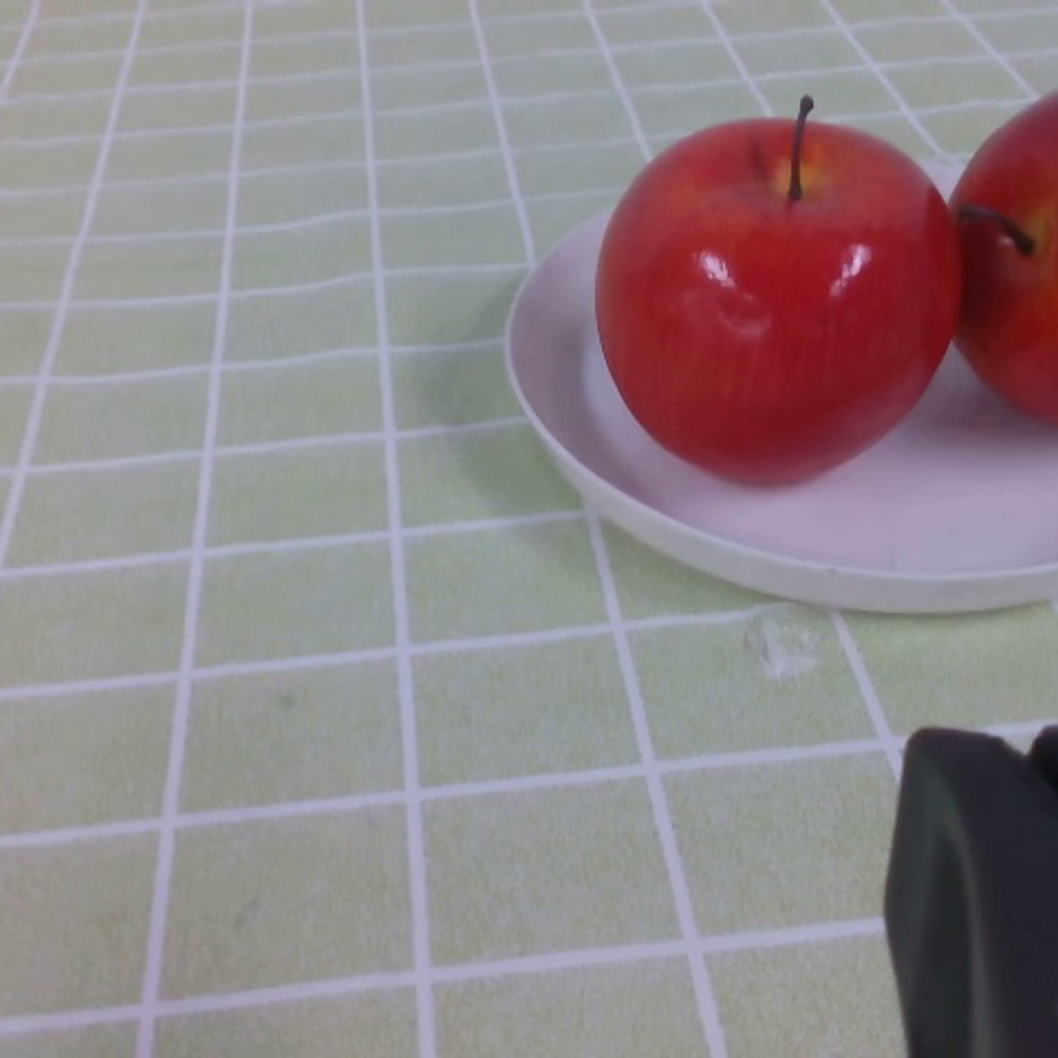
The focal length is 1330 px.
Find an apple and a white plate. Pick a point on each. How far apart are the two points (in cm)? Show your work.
Apple: at (779, 285), depth: about 27.6 cm
White plate: at (979, 508), depth: about 31.1 cm
Difference across the image: about 7.0 cm
Depth difference = 31.1 - 27.6 = 3.5 cm
Straight-line distance = sqrt(difference across the image^2 + depth difference^2) = sqrt(7.0^2 + 3.5^2) = 7.8 cm
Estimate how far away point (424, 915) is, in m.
0.241
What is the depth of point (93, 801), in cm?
26.6
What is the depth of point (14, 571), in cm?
31.9
